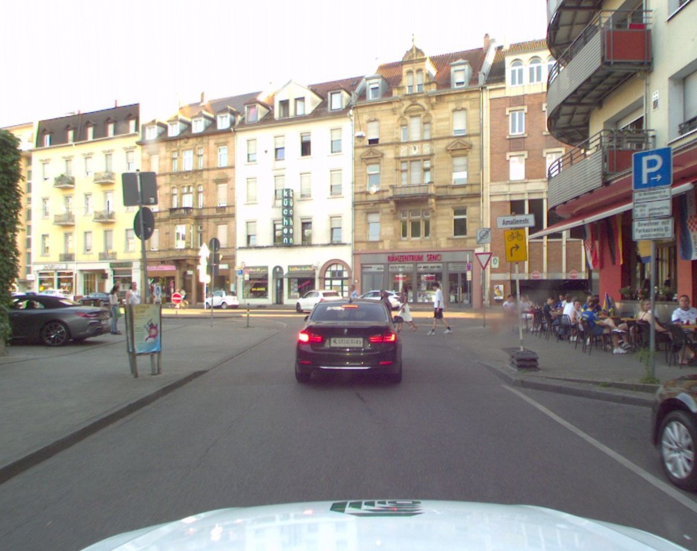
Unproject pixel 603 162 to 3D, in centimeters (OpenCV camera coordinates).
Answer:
(611, -264, 1306)

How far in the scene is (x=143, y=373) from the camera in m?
10.1

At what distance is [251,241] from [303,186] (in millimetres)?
8038

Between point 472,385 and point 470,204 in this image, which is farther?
point 470,204

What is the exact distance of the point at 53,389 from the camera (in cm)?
835

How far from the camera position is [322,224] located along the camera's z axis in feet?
156

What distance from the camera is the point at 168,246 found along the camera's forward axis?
2142 inches

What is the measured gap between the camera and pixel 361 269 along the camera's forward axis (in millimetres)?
45896

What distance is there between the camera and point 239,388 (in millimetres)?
9009

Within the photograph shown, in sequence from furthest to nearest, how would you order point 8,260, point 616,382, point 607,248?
point 607,248
point 8,260
point 616,382

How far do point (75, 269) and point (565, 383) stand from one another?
60.4 meters

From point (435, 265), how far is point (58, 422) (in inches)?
1515

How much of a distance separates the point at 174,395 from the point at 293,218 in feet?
132

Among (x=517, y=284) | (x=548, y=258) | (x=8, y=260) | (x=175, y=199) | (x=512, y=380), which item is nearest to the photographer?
(x=512, y=380)

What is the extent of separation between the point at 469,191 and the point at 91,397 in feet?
123

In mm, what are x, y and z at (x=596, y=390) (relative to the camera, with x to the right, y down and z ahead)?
(3863, 1755, 8400)

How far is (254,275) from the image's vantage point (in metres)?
49.4

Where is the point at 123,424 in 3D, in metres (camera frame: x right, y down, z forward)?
(-2.71, 1.79, 6.81)

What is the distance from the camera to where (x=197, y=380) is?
1011cm

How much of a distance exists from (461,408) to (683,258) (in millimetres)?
7875

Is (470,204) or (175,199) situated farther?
(175,199)

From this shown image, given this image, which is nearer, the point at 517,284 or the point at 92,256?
the point at 517,284

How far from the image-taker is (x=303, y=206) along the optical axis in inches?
1900
